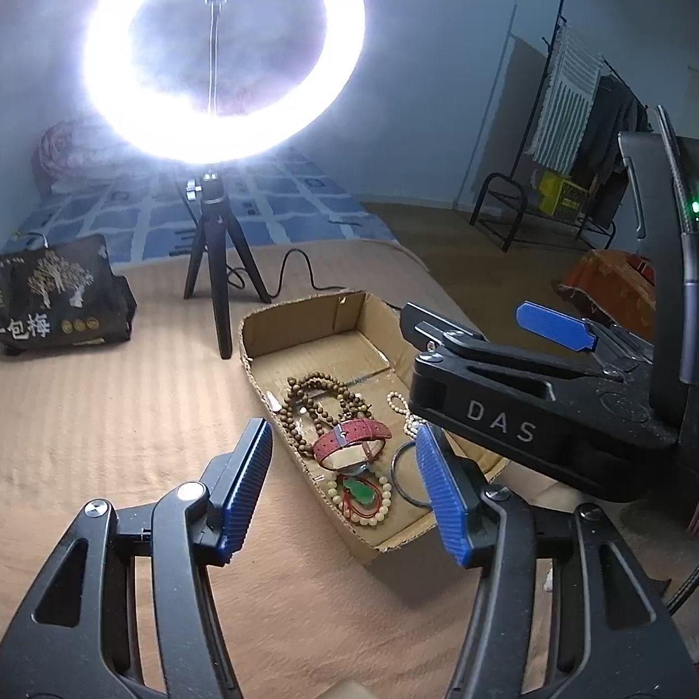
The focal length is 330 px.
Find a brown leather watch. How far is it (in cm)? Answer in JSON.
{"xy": [354, 431], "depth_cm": 24.6}
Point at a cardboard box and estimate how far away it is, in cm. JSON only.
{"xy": [347, 334], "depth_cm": 42.6}
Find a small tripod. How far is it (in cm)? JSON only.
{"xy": [218, 218], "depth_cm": 32.2}
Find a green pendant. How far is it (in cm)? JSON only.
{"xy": [360, 491], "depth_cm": 27.0}
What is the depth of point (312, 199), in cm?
81.9
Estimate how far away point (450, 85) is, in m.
1.380
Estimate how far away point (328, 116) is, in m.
1.352
